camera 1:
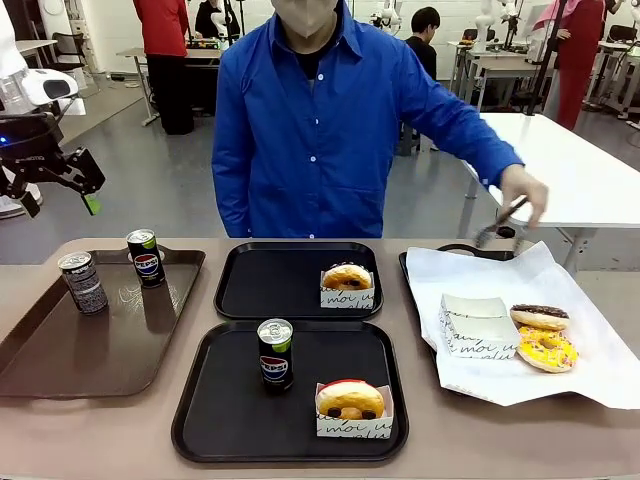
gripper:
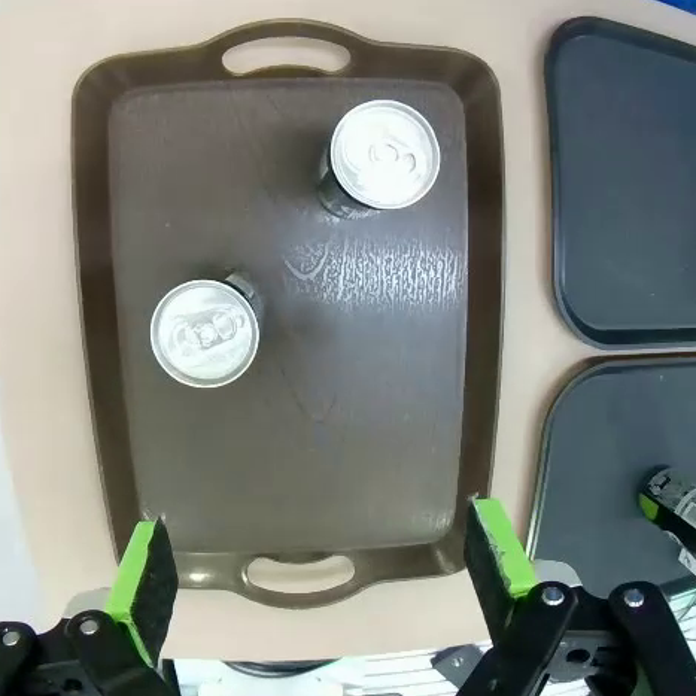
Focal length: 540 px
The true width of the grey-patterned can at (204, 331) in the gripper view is 2.1 inches.
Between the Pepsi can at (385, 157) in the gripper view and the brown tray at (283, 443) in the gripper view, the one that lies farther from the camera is the brown tray.
